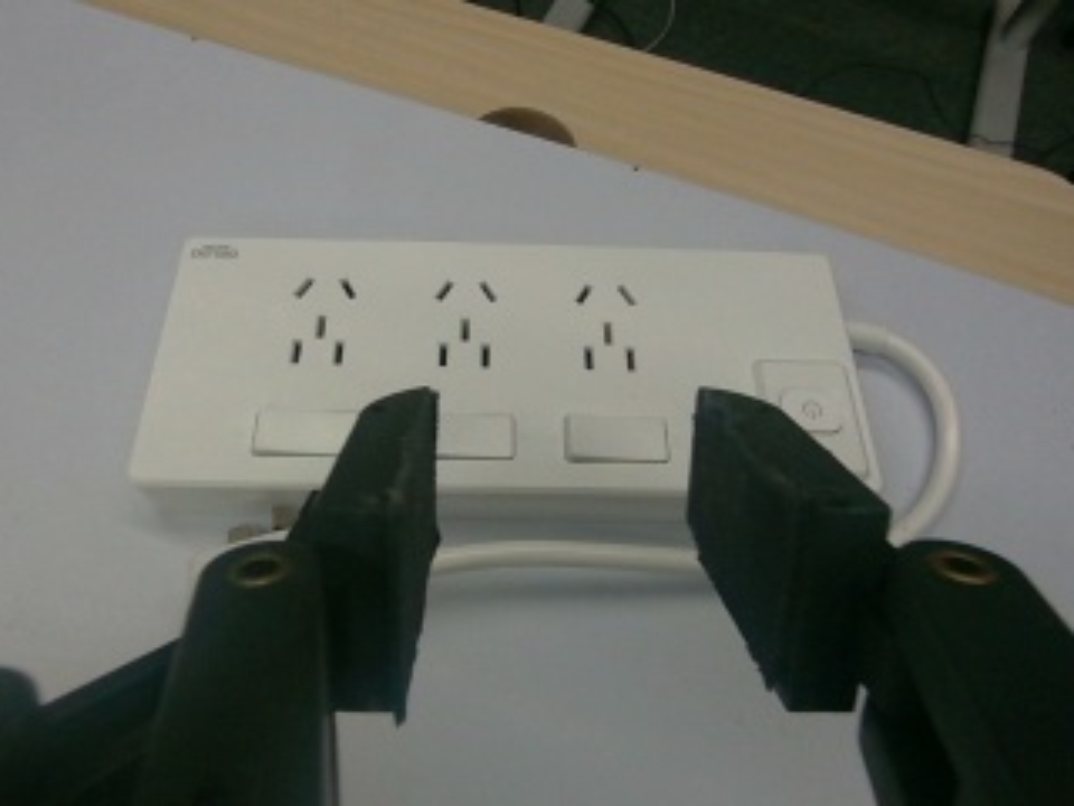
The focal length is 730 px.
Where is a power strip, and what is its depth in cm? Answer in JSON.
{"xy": [565, 340], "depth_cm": 22.5}
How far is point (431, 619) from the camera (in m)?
0.21
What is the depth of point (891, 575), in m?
0.07
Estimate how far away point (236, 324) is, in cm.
22.3
